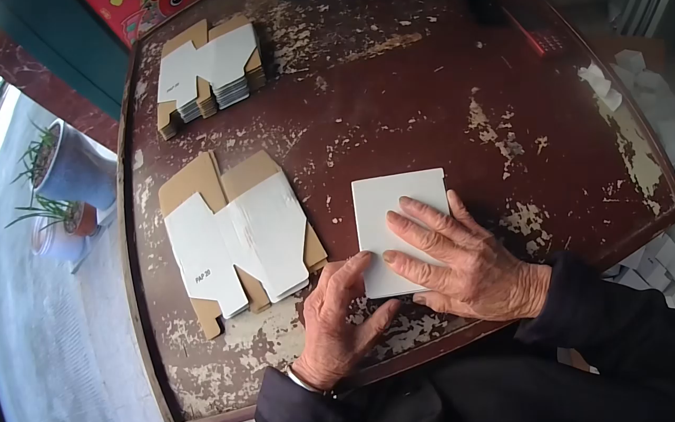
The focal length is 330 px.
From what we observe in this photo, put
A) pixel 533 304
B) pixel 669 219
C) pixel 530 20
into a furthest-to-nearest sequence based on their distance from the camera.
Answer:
pixel 530 20, pixel 669 219, pixel 533 304

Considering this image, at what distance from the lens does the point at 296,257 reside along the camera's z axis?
38.6 centimetres

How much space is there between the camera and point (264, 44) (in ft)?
1.74

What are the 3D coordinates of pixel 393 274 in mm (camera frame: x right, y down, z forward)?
(50, 57, 283)

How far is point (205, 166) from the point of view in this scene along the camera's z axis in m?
0.47

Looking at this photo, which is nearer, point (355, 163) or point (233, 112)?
point (355, 163)

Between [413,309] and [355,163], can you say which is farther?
[355,163]

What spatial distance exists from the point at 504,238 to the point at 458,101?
0.20m

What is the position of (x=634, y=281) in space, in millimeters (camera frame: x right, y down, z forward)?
(975, 214, 725)

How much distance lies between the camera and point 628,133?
346 mm

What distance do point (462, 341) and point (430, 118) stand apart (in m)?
0.29

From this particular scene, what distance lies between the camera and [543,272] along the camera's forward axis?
256 mm

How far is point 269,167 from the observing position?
0.44 m

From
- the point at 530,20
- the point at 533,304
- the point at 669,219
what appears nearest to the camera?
the point at 533,304

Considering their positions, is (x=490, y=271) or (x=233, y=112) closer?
(x=490, y=271)

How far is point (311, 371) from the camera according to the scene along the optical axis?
299 millimetres

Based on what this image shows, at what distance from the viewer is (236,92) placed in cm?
48.4

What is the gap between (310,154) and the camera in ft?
1.44

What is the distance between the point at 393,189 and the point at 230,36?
0.44 metres

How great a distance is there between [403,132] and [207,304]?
1.141 feet

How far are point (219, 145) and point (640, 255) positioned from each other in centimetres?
121.7

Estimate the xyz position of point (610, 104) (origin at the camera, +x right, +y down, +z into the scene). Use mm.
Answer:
(422, -191, 365)

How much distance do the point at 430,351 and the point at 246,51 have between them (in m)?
0.51
